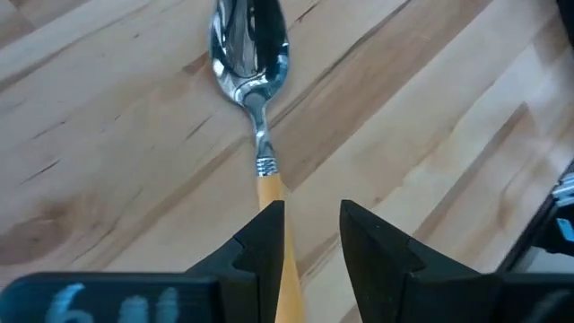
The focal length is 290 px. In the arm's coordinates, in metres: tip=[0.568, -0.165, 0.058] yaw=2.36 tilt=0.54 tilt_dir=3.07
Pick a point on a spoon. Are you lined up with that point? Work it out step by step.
Spoon: at (256, 107)
Going straight down, the gripper lands at: (265, 198)
Offset right in the picture ≈ -0.005 m
Offset up in the picture ≈ 0.050 m
Picture right, in the arm's axes = (cos(yaw), sin(yaw)) = (cos(2.36), sin(2.36)) = (-0.710, 0.704)
Picture up, in the arm's axes = (-sin(yaw), cos(yaw)) = (-0.704, -0.710)
Move = offset right × picture right + offset up × picture up = -0.005 × (-0.710, 0.704) + 0.050 × (-0.704, -0.710) = (-0.032, -0.039) m
Target = tip + move = (0.568, -0.165) + (-0.032, -0.039) = (0.536, -0.204) m
Length of the move = √((-0.032)² + (-0.039)²) = 0.050 m
Lined up (within 0.02 m)? 0.050 ≥ 0.02, so no
